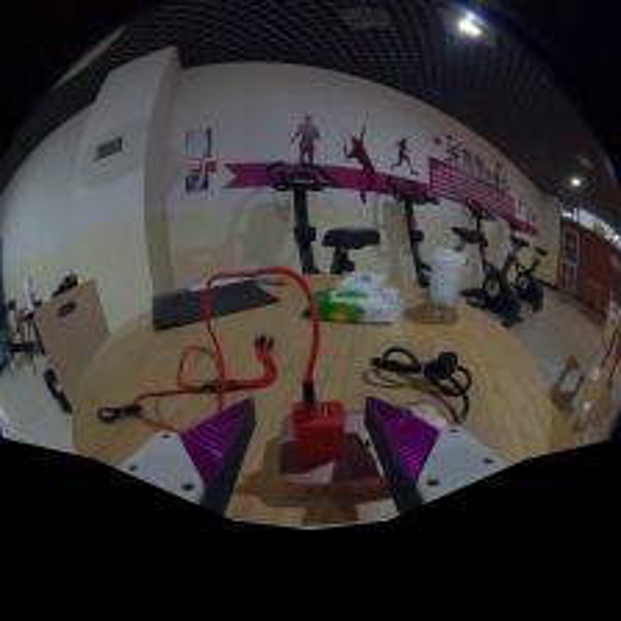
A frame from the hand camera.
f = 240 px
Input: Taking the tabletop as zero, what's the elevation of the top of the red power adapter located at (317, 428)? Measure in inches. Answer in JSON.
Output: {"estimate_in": 3.2}
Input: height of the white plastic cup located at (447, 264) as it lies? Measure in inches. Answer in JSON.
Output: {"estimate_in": 5.7}
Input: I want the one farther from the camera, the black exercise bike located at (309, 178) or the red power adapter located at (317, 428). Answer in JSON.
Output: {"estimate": "black exercise bike"}
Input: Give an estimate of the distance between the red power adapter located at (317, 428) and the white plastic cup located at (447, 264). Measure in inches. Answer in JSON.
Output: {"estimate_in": 17.7}
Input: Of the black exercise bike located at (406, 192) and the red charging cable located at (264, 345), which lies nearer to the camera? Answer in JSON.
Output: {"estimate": "red charging cable"}
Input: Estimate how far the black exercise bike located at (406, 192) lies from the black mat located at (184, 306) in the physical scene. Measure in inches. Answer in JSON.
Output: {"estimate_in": 80.1}
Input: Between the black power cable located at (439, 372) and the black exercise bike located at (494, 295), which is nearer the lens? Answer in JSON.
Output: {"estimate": "black power cable"}
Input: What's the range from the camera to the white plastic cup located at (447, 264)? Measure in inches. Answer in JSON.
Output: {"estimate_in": 17.7}
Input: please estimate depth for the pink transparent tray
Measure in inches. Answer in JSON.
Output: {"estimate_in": 6.2}
